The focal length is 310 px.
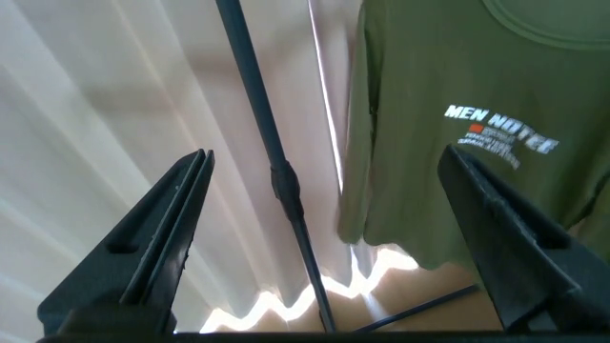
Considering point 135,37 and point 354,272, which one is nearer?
point 135,37

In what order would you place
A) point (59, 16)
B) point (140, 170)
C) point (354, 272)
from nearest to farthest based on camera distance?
point (59, 16) → point (140, 170) → point (354, 272)

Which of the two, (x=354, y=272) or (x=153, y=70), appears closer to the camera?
(x=153, y=70)

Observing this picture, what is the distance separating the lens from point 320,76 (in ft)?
1.628

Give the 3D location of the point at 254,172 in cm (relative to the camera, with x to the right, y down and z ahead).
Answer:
(-9.2, 0.4, 62.0)

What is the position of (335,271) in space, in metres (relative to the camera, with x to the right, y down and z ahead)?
(0.106, 0.314, 0.970)

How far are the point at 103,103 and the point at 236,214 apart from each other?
323 mm

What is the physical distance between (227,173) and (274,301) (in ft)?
2.096

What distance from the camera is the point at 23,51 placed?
384mm

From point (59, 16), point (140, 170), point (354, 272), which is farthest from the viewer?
point (354, 272)

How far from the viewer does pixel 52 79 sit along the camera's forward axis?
0.412 meters

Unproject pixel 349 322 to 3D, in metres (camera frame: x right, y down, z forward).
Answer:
(0.158, 0.497, 1.009)

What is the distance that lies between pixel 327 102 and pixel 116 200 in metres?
0.416

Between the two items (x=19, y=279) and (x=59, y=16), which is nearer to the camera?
(x=59, y=16)

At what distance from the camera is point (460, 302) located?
98.8 centimetres

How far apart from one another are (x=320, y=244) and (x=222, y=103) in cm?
47.8

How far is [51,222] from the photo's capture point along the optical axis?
55.9cm

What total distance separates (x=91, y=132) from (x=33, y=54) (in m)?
0.121

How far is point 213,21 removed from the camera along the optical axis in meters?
0.430

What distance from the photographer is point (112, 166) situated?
51.5cm

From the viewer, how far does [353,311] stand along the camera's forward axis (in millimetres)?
1029

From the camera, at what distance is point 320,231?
0.774m

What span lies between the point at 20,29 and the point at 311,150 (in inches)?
17.37
